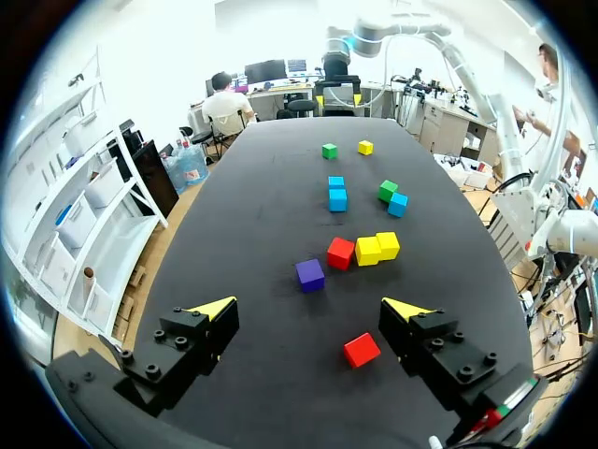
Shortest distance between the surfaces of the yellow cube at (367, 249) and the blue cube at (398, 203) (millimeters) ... 92 millimeters
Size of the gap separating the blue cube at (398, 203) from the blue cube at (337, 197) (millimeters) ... 77 millimeters
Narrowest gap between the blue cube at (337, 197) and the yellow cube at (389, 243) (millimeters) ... 89 millimeters
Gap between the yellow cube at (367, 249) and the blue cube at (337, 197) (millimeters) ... 88 millimeters
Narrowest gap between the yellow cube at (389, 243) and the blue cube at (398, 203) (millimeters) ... 73 millimeters
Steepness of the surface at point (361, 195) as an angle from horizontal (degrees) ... 0 degrees
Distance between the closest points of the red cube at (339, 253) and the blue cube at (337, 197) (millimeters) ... 87 millimeters
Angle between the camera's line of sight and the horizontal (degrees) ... 46 degrees
